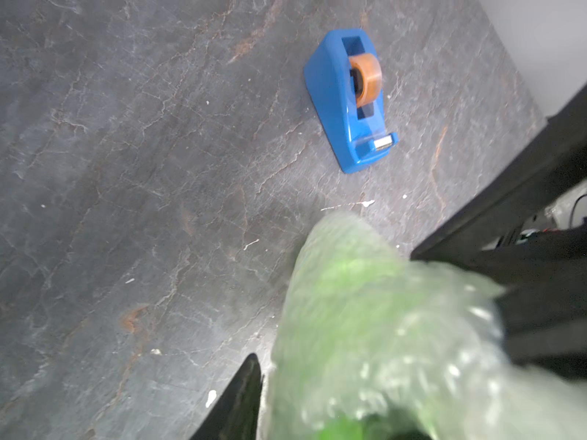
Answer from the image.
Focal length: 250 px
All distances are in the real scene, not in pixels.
point column 257, row 387 ↔ point column 331, row 175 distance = 202 mm
range to point column 225, row 194 = 217 mm
depth at point column 257, row 387 = 88 mm
point column 331, row 175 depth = 256 mm
depth at point column 318, row 167 = 251 mm
